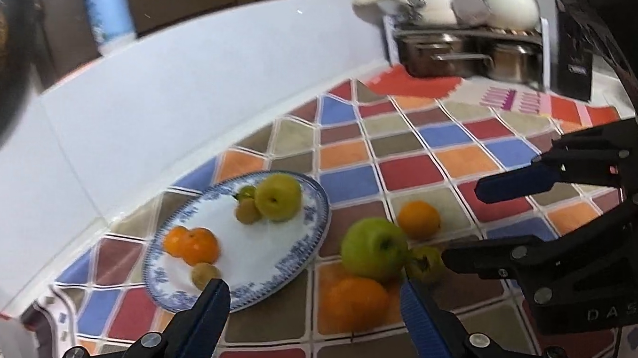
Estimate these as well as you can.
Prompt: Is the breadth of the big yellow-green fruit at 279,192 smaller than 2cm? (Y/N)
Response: N

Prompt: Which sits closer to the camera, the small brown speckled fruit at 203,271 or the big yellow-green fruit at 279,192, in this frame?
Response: the small brown speckled fruit

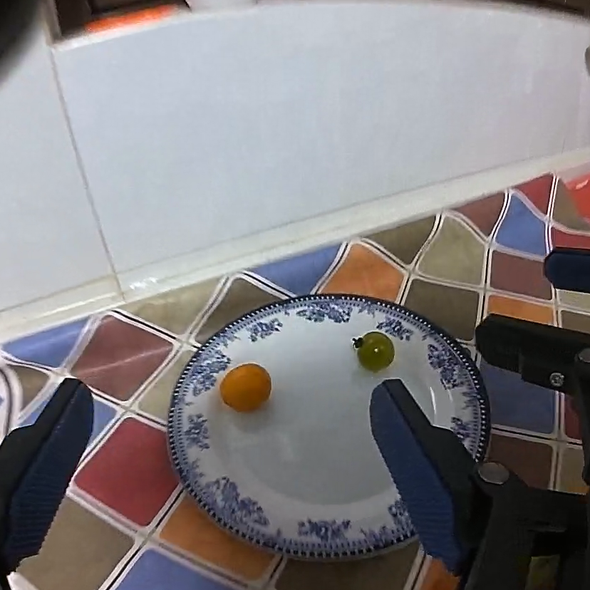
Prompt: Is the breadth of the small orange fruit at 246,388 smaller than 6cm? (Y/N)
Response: Y

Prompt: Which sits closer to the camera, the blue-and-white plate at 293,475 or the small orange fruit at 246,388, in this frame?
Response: the blue-and-white plate

